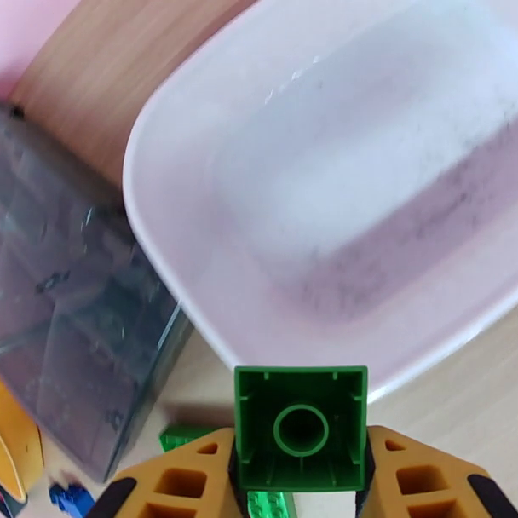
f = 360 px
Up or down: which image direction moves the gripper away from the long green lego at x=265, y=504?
up

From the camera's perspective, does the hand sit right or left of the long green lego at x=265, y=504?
right

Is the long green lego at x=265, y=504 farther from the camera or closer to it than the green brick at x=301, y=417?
farther

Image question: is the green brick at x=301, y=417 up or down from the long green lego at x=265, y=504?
up

